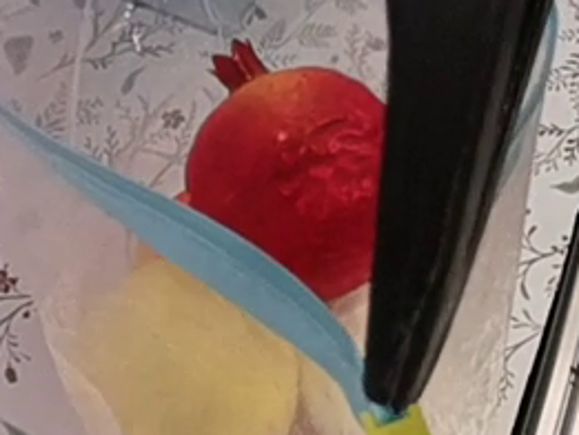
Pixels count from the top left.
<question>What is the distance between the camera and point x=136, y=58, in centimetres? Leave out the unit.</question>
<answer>44.0</answer>
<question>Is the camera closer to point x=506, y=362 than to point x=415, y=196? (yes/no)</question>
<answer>no</answer>
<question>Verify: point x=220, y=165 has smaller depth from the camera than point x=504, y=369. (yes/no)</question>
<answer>yes</answer>
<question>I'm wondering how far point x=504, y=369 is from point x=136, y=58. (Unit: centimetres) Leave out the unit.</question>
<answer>27.3</answer>
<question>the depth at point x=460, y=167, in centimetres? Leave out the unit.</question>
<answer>6.2</answer>
